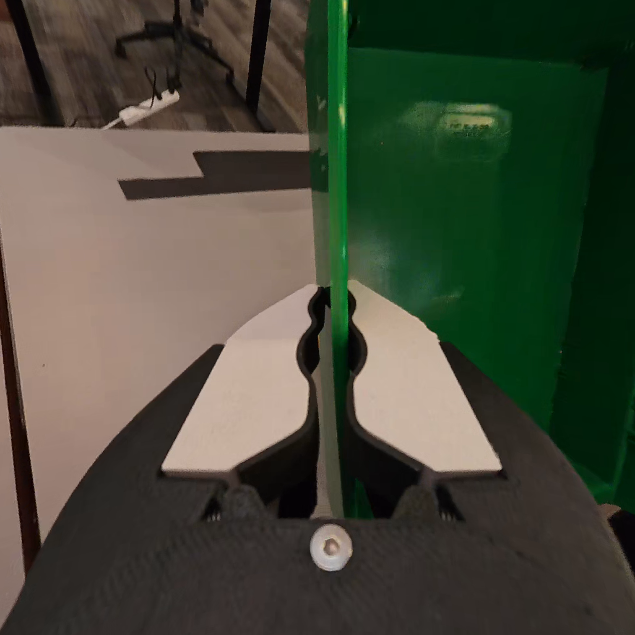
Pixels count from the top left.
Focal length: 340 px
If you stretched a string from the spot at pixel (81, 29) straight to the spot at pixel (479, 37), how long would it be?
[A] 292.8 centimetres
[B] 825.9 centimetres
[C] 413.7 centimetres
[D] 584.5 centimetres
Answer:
[A]
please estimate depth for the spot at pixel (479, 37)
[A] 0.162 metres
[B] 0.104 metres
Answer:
[A]
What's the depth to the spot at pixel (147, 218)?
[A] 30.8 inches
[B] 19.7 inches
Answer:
[B]
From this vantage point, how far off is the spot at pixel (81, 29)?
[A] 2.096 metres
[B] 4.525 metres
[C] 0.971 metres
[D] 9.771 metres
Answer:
[A]
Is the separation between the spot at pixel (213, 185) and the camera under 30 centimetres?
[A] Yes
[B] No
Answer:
[B]
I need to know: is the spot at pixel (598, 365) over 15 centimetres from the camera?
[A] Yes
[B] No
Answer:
[A]
